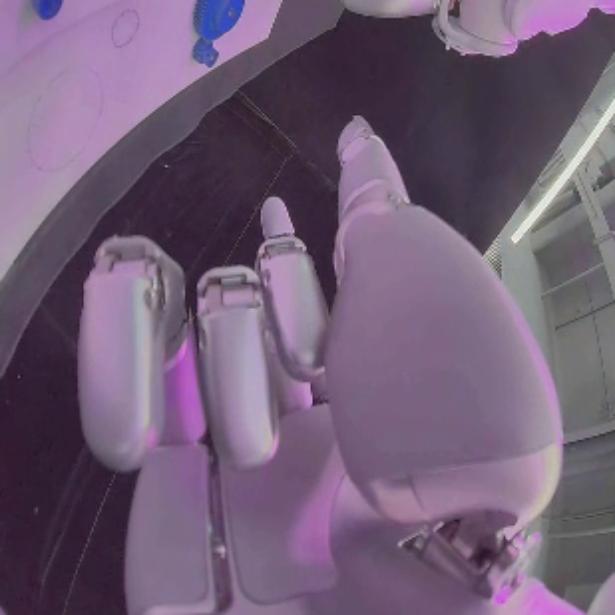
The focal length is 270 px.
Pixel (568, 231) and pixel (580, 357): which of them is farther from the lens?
Given pixel (568, 231) and pixel (580, 357), the farther one from the lens is pixel (568, 231).
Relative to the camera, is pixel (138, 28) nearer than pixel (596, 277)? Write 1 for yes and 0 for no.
1
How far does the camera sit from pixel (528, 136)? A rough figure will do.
The range from the camera to pixel (528, 136) is 2 ft.
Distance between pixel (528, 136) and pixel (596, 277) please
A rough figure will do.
Measured point to point, pixel (528, 136) and pixel (596, 277) are 6 ft apart.
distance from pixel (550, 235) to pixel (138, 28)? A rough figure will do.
The real-world distance between pixel (550, 235) and pixel (138, 28) is approximately 11 ft.
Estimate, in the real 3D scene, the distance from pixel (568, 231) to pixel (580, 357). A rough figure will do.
A straight line from pixel (568, 231) to pixel (580, 357) would be 4 ft long.
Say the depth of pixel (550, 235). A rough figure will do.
Measured from the camera, pixel (550, 235) is 6 ft away.
